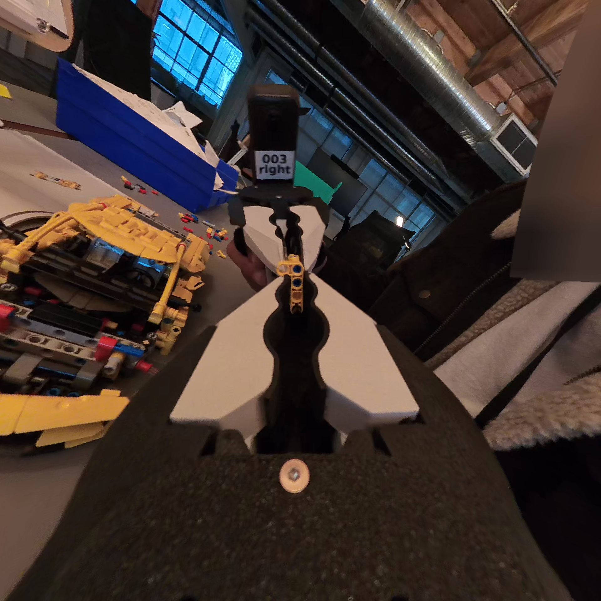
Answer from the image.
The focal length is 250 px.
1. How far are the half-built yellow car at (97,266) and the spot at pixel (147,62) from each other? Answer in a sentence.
It's about 66.8 inches.
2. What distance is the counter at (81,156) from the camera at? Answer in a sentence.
It's about 16.2 inches away.
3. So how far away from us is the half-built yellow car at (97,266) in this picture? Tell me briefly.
Roughly 7.1 inches from the viewpoint.
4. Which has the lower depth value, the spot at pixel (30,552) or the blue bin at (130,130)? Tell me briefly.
Looks like the spot at pixel (30,552).
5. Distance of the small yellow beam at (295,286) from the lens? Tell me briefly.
5.3 inches, roughly.
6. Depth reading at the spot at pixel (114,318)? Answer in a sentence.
That's 6.9 inches.
